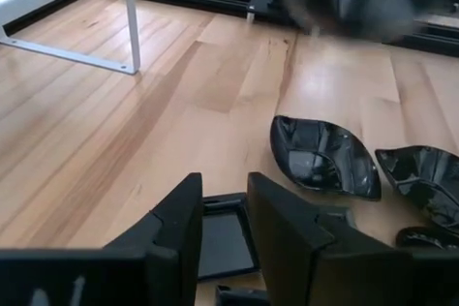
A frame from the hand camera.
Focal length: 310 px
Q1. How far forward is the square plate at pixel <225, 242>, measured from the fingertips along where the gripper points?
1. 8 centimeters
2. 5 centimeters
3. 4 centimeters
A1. 1

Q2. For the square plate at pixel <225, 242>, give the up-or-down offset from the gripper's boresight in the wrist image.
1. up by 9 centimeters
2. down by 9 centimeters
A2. 2

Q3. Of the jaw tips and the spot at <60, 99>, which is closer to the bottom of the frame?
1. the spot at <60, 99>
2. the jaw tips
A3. 2

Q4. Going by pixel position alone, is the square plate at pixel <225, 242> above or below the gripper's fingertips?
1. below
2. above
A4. 1

